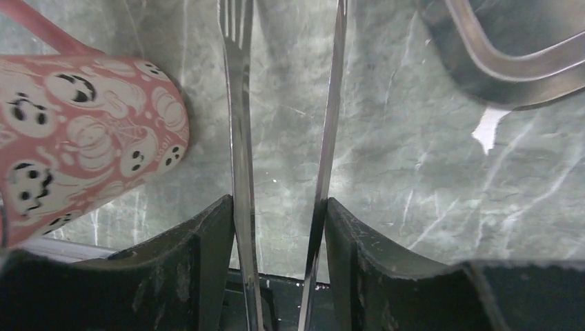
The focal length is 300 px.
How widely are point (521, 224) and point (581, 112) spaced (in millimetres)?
63

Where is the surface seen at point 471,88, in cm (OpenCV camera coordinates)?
(8.8, -3.8, 14.4)

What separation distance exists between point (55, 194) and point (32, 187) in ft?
0.035

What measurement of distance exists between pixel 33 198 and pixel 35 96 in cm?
4.3

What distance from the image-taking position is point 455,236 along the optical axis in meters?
0.178

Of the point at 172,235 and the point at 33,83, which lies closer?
the point at 172,235

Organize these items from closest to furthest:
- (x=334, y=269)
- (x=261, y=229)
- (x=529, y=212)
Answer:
(x=334, y=269) < (x=529, y=212) < (x=261, y=229)

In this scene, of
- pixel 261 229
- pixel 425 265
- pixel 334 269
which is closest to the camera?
pixel 425 265

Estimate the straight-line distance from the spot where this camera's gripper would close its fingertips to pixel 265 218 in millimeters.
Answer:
74

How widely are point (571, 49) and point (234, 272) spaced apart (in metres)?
0.247

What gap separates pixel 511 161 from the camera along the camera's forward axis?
154mm

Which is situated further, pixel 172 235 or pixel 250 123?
pixel 250 123

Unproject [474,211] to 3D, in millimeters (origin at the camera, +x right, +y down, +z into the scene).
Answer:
(105, 25, 169)

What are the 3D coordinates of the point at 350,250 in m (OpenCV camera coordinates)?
(0.017, 0.024, 0.086)

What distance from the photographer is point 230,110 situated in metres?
0.195

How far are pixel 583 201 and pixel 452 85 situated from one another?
3.50 inches

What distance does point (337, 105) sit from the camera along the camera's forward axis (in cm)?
17.4

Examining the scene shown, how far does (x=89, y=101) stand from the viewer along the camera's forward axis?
141mm

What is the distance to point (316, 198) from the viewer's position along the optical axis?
193mm

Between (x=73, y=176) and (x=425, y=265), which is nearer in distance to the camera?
(x=425, y=265)

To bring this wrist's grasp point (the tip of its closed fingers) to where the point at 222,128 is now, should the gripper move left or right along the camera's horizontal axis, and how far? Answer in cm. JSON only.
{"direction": "left", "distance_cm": 4.2}

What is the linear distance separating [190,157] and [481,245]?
0.660 ft

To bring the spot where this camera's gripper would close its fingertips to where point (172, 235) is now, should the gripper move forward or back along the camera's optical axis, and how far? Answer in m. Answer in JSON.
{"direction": "back", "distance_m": 0.055}

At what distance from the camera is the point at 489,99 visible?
0.472 feet

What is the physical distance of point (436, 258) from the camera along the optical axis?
7.33 inches

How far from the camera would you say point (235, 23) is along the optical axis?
0.587 ft

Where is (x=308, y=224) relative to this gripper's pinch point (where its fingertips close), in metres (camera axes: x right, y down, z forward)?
(0.018, 0.023, 0.059)
